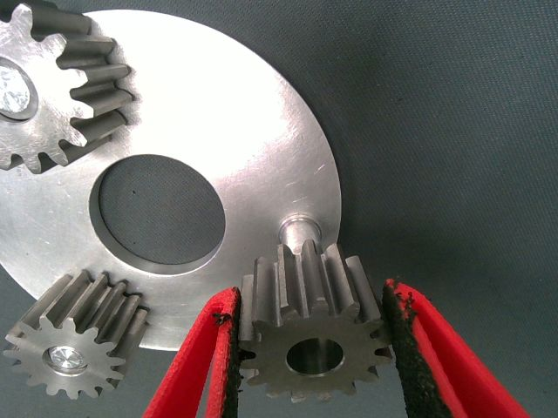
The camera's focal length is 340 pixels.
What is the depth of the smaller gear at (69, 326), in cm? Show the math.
Physical size ≈ 4.1 cm
Edge pixels: (38, 299), (123, 374)
Apparent size = sqrt((123 - 38)^2 + (374 - 299)^2) = 113 px
Distance from the camera = focal length * physical size / apparent size = 340 * 4.1 / 113 = 12.3 cm
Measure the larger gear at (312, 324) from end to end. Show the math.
Physical size ≈ 4.4 cm
Edge pixels: (307, 240), (318, 396)
Apparent size = sqrt((318 - 307)^2 + (396 - 240)^2) = 156 px
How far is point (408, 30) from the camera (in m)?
0.11
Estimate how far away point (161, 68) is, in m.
0.10
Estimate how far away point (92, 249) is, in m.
0.13
